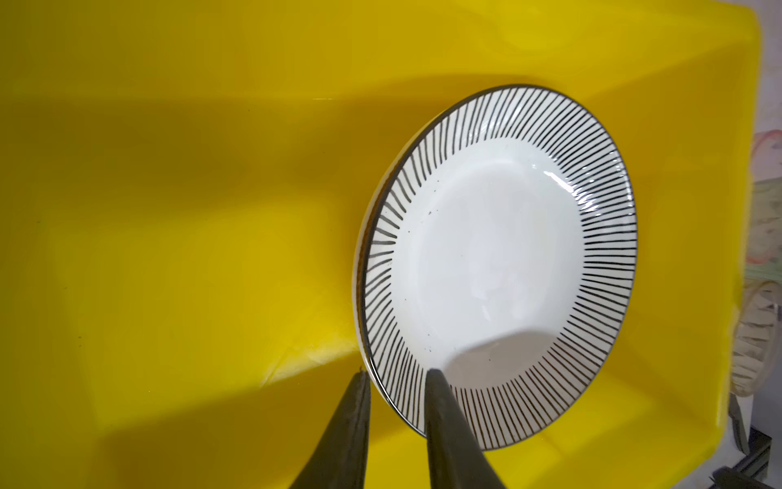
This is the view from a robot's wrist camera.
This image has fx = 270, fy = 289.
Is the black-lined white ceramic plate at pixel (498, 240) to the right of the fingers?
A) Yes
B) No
A
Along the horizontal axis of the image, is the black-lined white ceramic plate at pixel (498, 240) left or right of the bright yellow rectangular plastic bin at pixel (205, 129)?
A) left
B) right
B
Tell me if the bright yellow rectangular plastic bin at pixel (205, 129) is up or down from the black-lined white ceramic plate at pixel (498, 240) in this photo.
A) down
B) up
B
